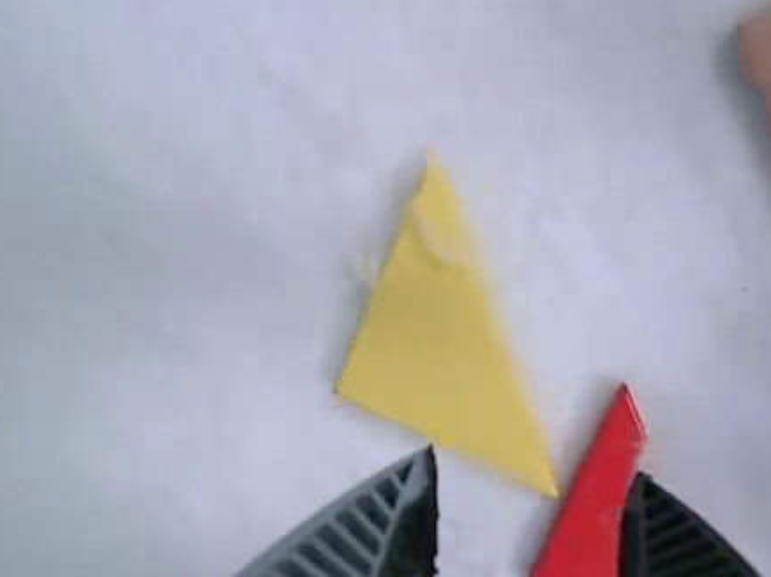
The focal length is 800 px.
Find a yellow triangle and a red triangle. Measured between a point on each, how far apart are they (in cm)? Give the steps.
Yellow triangle: at (431, 364), depth: about 21.3 cm
Red triangle: at (576, 567), depth: about 22.6 cm
Gap in the image plane: about 7.0 cm
Depth gap = 22.6 - 21.3 = 1.3 cm
Total distance = sqrt(gap in the image plane^2 + depth gap^2) = sqrt(7.0^2 + 1.3^2) = 7.1 cm
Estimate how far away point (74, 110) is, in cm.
19.6
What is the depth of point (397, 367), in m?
0.214
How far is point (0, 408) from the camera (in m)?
0.227
